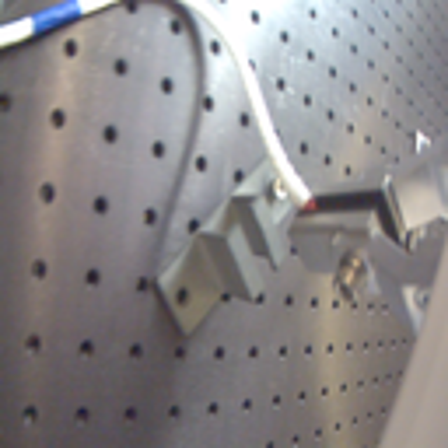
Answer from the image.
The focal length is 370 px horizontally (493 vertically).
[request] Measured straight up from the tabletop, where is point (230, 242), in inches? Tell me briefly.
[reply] Point (230, 242) is 1.1 in above the tabletop.
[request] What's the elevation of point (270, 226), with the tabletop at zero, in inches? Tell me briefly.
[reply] Measured up from the tabletop, point (270, 226) is at 1.1 in.
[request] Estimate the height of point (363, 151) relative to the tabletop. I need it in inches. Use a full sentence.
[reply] Relative to the tabletop, the height of point (363, 151) is 0.0 in.
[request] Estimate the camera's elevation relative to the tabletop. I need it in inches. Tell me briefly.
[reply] The camera is 6.4 in above the tabletop.
